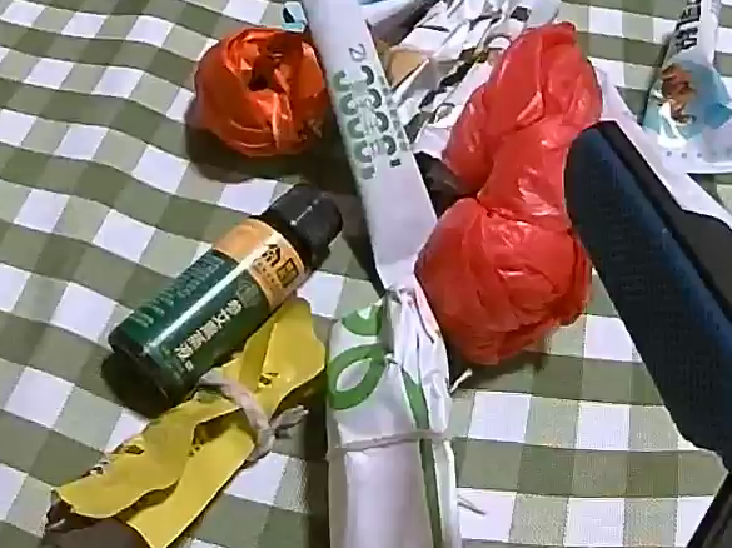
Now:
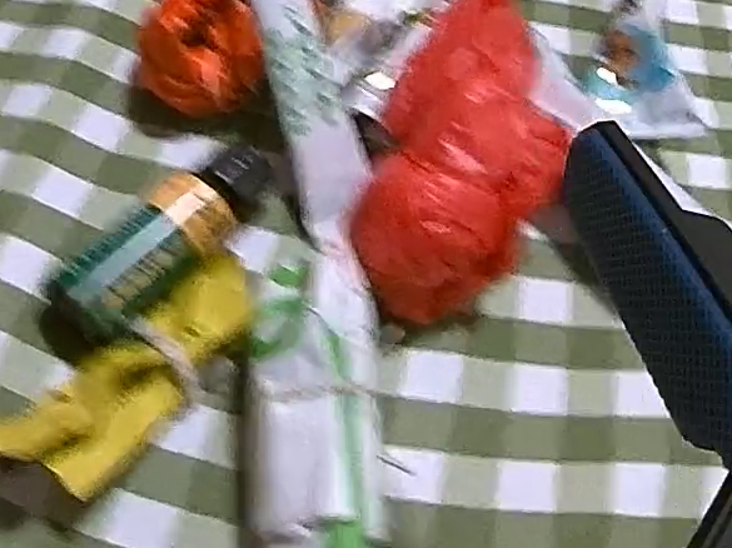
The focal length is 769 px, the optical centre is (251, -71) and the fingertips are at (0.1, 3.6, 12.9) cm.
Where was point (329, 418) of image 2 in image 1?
[409, 467]
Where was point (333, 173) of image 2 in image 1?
[399, 215]
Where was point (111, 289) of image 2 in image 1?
[181, 338]
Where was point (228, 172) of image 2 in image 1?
[293, 215]
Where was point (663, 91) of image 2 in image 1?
[722, 127]
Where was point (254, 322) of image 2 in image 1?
[331, 371]
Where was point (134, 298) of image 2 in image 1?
[203, 347]
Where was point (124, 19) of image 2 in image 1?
[178, 56]
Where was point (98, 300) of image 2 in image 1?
[166, 350]
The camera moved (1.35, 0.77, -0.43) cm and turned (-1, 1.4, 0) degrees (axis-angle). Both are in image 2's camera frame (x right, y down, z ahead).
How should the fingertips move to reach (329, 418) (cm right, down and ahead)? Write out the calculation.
In image 1: (409, 467)
Lens distortion: too large to triangulate
Estimated depth: about 13.3 cm
Right of the camera: about 1.6 cm
Down from the camera: about 10.0 cm
Offset = (right, down, depth) - fingertips = (1.6, 10.0, 13.3) - (0.1, 3.6, 12.9) = (1.5, 6.4, 0.4) cm
Would closing now pinch that exact spot? no
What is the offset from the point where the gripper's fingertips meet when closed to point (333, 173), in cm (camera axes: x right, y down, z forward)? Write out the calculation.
In image 1: (399, 215)
Lens distortion: too large to triangulate
Estimated depth: about 20.7 cm
Right of the camera: about 2.3 cm
Down from the camera: about 6.8 cm
Offset = (right, down, depth) - fingertips = (2.3, 6.8, 20.7) - (0.1, 3.6, 12.9) = (2.2, 3.2, 7.8) cm
Would closing now pinch that exact spot? no
